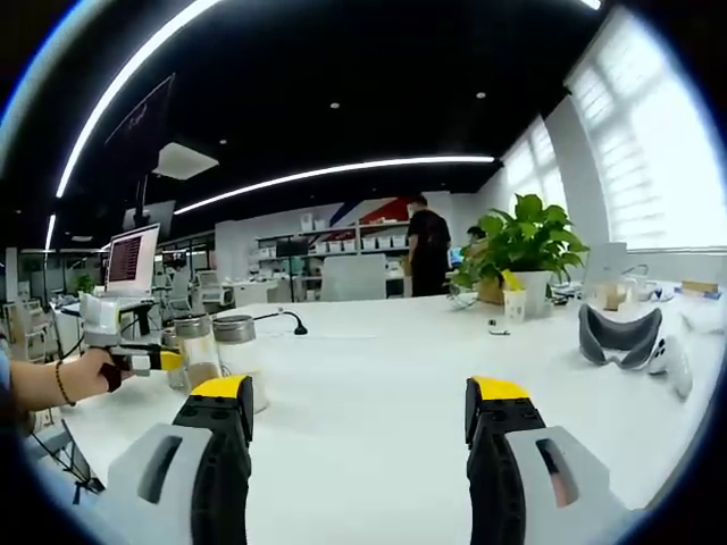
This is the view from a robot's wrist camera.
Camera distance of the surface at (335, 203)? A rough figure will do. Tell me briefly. 5427 millimeters.
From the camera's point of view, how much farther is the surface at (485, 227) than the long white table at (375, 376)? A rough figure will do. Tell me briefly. About 334 millimeters further away.
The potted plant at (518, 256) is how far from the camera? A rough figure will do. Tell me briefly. Estimated at 586 millimeters.
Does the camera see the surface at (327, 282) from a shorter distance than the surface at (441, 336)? No.
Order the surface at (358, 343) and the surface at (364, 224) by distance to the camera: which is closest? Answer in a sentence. Pretty sure it's the surface at (358, 343).
